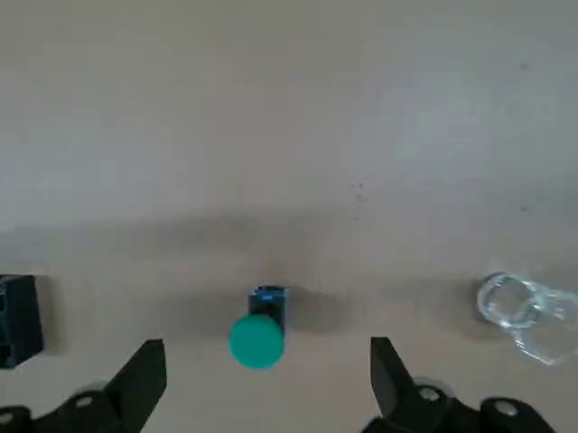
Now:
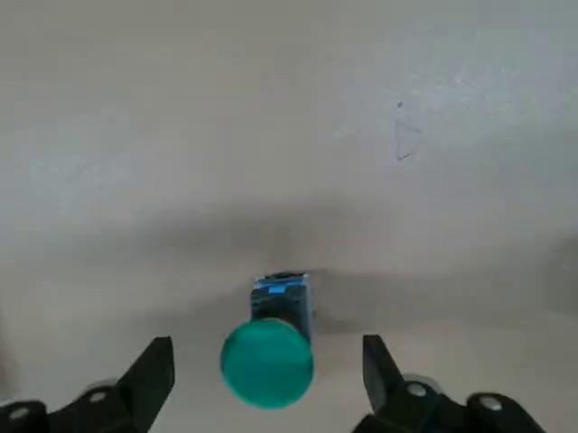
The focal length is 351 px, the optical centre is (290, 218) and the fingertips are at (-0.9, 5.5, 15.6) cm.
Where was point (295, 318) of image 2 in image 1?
[278, 317]
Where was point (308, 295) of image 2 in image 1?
[286, 303]
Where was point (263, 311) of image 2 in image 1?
[257, 309]
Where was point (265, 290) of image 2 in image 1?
[258, 297]
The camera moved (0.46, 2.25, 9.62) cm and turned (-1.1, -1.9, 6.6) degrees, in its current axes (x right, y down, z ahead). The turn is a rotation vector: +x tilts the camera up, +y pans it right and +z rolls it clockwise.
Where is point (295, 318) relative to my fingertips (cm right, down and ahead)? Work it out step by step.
Match in image 1: (278, 317)
Lens distortion: small
Without the rotation = (278, 317) rotated by (1.1, 1.9, -6.6) degrees = (301, 310)
Disparity in y = 310 - 318 = -8 px, too small to triangulate
Depth by eye ≈ 15.8 cm
Right of the camera = (x - centre x) · depth / focal length = (295 - 290) · 15.8 / 351 = 0.2 cm
Down from the camera = (y - centre y) · depth / focal length = (318 - 218) · 15.8 / 351 = 4.5 cm
Offset = (right, down, depth) - fingertips = (0.2, 4.5, 15.8) - (-0.9, 5.5, 15.6) = (1.1, -1.0, 0.2) cm
Would closing now pinch that exact spot? yes
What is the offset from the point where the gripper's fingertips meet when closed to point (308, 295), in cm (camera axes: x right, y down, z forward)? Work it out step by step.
Match in image 1: (286, 303)
Lens distortion: small
Without the rotation = (286, 303) rotated by (1.1, 1.9, -6.6) degrees = (307, 295)
Disparity in x = 307 - 308 = -1 px, too small to triangulate
Depth by eye ≈ 20.1 cm
Right of the camera = (x - centre x) · depth / focal length = (308 - 290) · 20.1 / 351 = 1.0 cm
Down from the camera = (y - centre y) · depth / focal length = (295 - 218) · 20.1 / 351 = 4.4 cm
Offset = (right, down, depth) - fingertips = (1.0, 4.4, 20.1) - (-0.9, 5.5, 15.6) = (1.9, -1.1, 4.5) cm
Would closing now pinch that exact spot? no
